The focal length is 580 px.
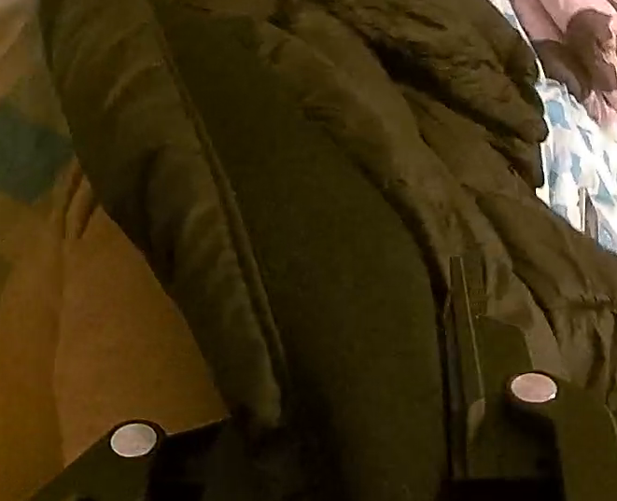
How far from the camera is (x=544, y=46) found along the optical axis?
0.99 metres

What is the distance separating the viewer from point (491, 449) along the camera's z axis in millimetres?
79

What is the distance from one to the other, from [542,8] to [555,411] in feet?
3.66

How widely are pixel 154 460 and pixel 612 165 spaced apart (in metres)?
1.19

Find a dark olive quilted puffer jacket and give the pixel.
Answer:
(314, 46)

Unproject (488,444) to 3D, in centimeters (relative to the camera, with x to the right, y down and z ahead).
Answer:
(2.5, 3.0, 8.0)

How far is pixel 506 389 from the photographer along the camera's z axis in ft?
0.29

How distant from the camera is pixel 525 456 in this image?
0.08 m

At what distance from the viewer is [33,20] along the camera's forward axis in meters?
0.26

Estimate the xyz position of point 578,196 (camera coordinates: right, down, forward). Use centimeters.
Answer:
(43.9, -7.8, 86.7)

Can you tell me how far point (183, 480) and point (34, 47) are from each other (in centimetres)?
26.0

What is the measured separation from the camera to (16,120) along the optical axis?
0.28 metres

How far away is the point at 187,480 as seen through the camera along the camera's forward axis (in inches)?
3.10

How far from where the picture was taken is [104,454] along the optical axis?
0.254ft
